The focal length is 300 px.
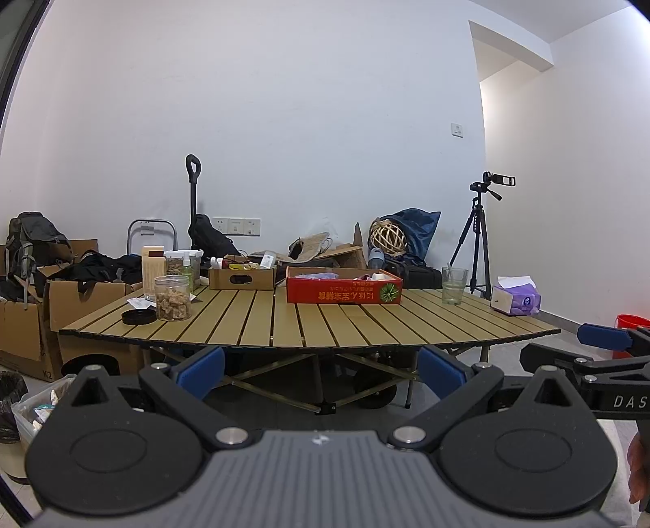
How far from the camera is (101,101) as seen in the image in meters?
1.256

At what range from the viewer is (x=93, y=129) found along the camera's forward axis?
1.279 meters

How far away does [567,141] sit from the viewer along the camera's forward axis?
5.699ft

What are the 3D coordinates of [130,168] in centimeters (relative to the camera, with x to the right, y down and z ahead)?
(-107.0, -58.2, 137.5)

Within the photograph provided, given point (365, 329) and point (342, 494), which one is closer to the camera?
point (342, 494)

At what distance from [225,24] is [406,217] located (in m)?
1.614

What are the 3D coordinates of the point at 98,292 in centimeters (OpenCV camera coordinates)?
(-79.1, 7.1, 85.7)

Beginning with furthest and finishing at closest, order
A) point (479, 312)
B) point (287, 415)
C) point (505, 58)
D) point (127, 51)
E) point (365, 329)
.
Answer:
point (505, 58)
point (127, 51)
point (287, 415)
point (479, 312)
point (365, 329)

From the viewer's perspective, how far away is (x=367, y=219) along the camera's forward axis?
161.7 cm

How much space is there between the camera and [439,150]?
1.623 m

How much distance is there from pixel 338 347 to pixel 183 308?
354 millimetres

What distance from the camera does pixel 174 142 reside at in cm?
140.2

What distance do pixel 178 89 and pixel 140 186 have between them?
1.964 ft

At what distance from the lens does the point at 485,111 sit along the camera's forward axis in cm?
274.3

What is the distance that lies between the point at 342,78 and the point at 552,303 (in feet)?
7.691

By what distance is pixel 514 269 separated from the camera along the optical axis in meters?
2.471

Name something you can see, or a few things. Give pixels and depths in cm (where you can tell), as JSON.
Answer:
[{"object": "purple tissue pack", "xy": [516, 300], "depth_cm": 70.8}, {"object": "drinking glass", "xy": [454, 285]}, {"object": "red box", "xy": [343, 291], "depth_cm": 82.3}, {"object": "brown cardboard box", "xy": [241, 277], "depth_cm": 95.3}, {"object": "counter", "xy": [284, 320], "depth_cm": 67.0}, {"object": "black lid", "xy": [139, 316], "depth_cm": 57.5}]

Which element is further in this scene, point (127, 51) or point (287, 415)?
point (127, 51)
